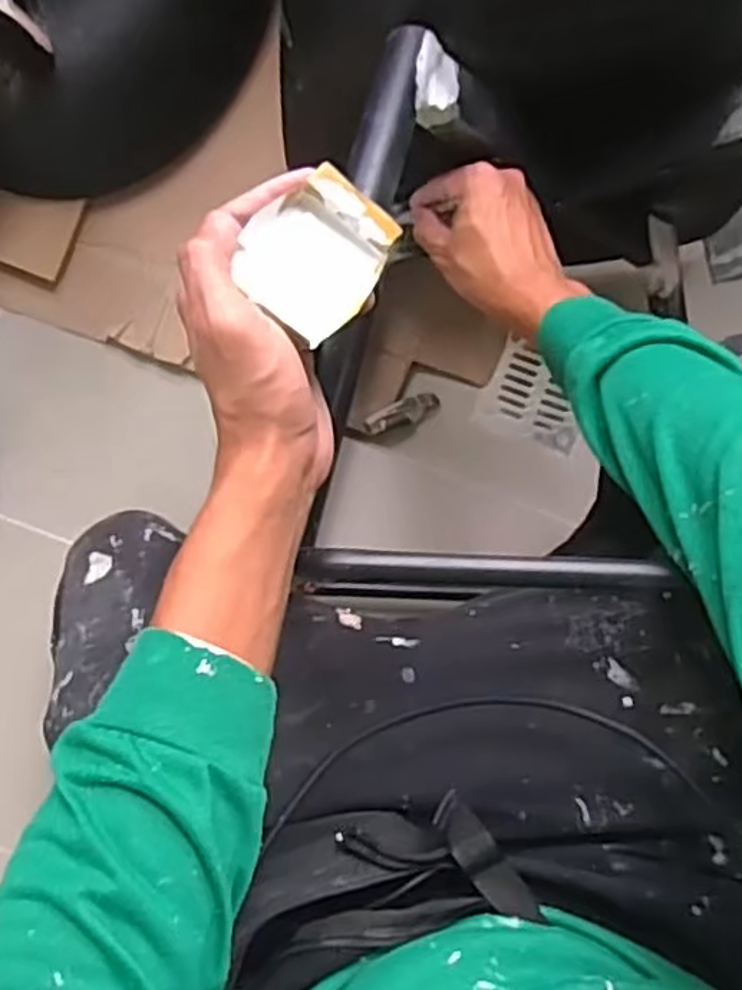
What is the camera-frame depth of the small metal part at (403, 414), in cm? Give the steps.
Opposite edges: (363, 438), (438, 394)
True size across the line of sight: about 8.2 cm
Size in the image = sqrt((438 - 363)^2 + (438 - 394)^2) = 87 px
Focal length: about 870 px
Depth = focal length * true size / size in the image = 870 * 8.2 / 87 = 82.0 cm
